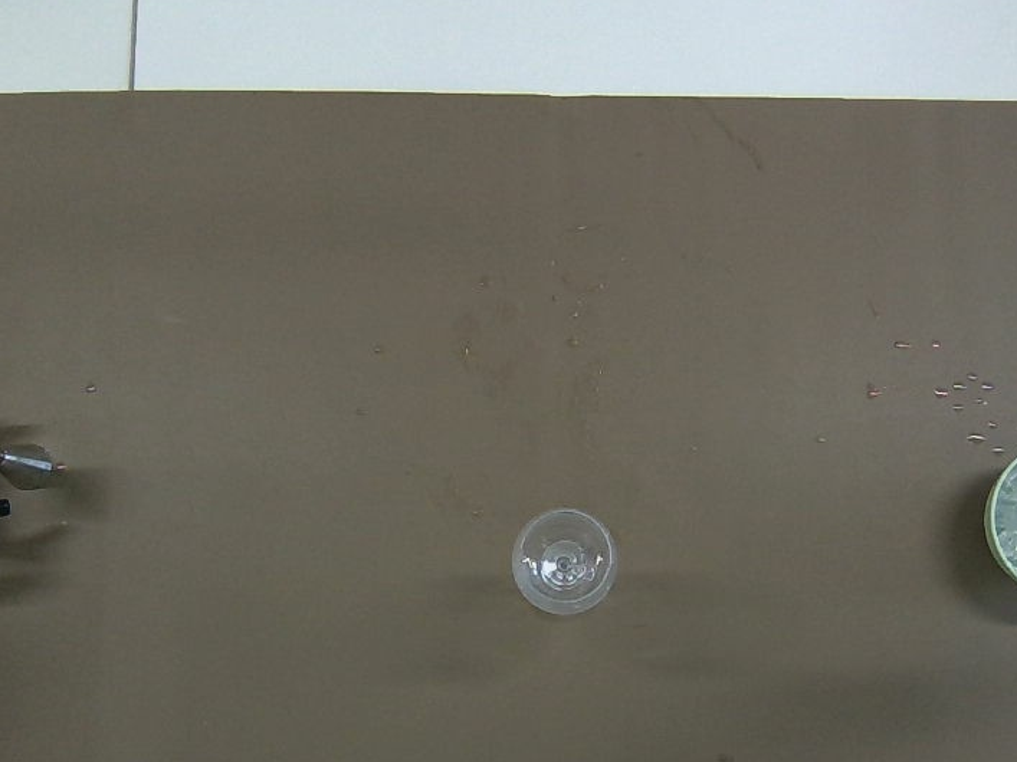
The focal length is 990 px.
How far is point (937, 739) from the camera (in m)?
0.837
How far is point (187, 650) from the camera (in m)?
0.844
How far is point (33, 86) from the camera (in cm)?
90.4
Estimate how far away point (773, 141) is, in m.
0.891
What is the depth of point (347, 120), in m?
0.890
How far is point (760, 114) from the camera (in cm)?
89.6
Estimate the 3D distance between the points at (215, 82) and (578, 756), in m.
0.686
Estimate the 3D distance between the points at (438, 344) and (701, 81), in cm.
34.4
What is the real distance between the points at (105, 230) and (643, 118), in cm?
49.6
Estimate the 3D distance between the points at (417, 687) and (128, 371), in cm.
38.0
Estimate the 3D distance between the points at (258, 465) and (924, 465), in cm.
58.2
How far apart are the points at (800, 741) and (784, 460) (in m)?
0.241
